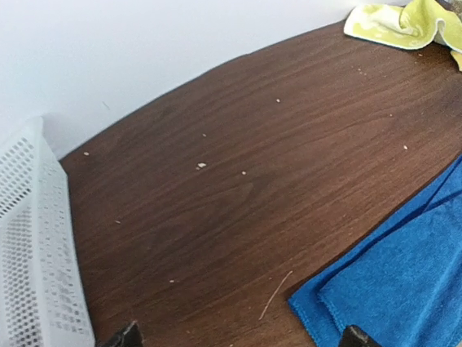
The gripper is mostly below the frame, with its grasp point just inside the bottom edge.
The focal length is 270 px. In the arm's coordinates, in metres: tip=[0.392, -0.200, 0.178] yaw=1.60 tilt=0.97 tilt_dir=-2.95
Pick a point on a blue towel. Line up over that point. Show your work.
Blue towel: at (412, 284)
Where the gripper would land: (281, 343)
Error right in the picture ≈ 0.126 m
Error up in the picture ≈ 0.038 m
Picture right, in the arm's axes = (cos(yaw), sin(yaw)) = (cos(1.60), sin(1.60)) = (-0.029, 1.000)
Picture up, in the arm's axes = (-sin(yaw), cos(yaw)) = (-1.000, -0.029)
Move = error right × picture right + error up × picture up = 0.126 × (-0.029, 1.000) + 0.038 × (-1.000, -0.029) = (-0.042, 0.125) m
Goal = tip + move = (0.392, -0.200) + (-0.042, 0.125) = (0.350, -0.075) m
Length of the move = √((-0.042)² + 0.125²) = 0.132 m
Lined up before moving (within 0.02 m)? 0.132 ≥ 0.02, so no
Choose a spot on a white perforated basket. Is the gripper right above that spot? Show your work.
White perforated basket: at (30, 325)
Where the gripper would land: (281, 343)
Error right in the picture ≈ -0.329 m
Error up in the picture ≈ -0.011 m (as if seen from straight overhead; perspective puts the point's pixel above the landing spot)
Picture right, in the arm's axes = (cos(yaw), sin(yaw)) = (cos(1.60), sin(1.60)) = (-0.029, 1.000)
Picture up, in the arm's axes = (-sin(yaw), cos(yaw)) = (-1.000, -0.029)
Move = error right × picture right + error up × picture up = -0.329 × (-0.029, 1.000) + (-0.011) × (-1.000, -0.029) = (0.021, -0.329) m
Goal = tip + move = (0.392, -0.200) + (0.021, -0.329) = (0.413, -0.529) m
Length of the move = √(0.021² + (-0.329)²) = 0.330 m
Lined up (within 0.02 m)? 0.330 ≥ 0.02, so no
